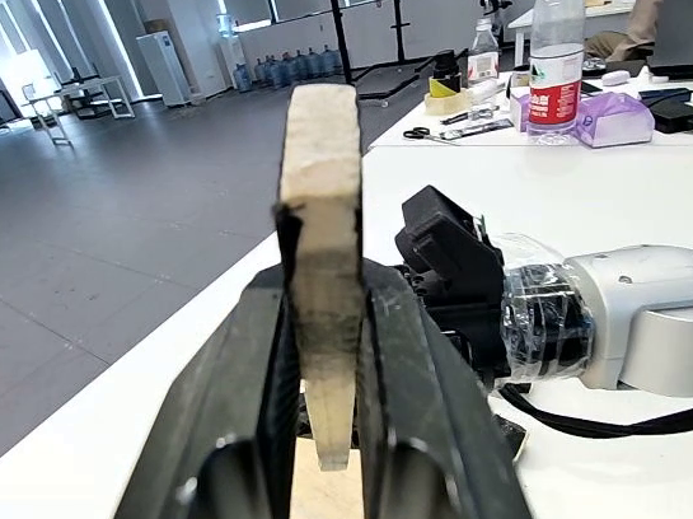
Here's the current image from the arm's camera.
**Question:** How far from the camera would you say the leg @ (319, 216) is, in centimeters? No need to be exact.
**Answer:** 6

